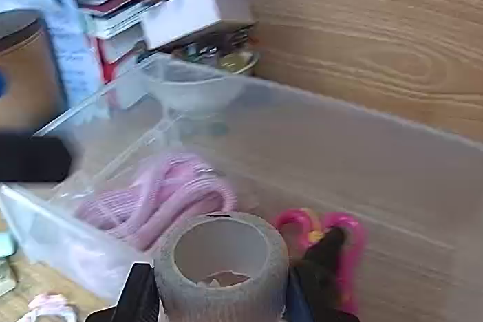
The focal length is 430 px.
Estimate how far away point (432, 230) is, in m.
0.259
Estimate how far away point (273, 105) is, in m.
0.278
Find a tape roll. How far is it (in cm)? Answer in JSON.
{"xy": [220, 267], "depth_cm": 13.4}
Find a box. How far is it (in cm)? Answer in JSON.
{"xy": [426, 192], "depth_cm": 25.0}
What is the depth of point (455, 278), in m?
0.229
